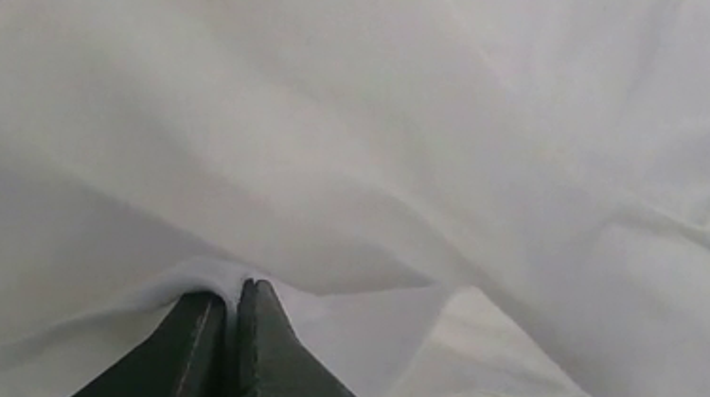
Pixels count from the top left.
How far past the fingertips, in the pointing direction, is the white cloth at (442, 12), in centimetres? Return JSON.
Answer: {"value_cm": 10.6}
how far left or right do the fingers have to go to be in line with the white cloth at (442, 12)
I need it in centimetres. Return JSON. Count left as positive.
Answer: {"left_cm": -6.0}
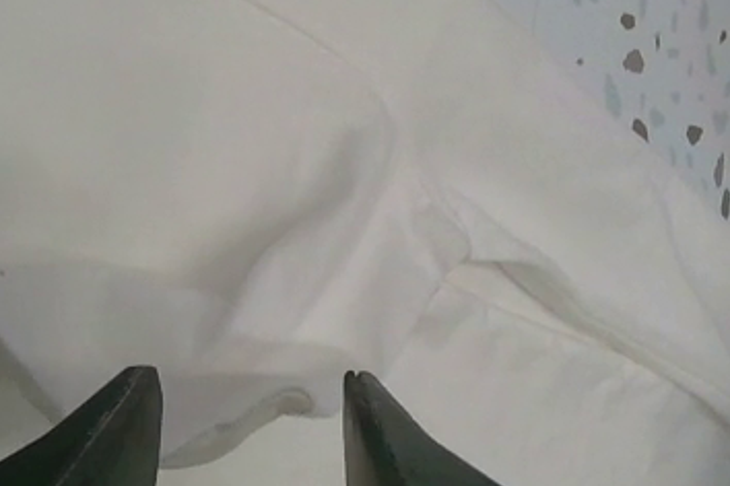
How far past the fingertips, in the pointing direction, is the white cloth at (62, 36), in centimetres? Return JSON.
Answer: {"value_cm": 10.3}
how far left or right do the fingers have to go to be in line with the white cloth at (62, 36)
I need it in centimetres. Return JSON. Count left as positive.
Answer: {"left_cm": 5.2}
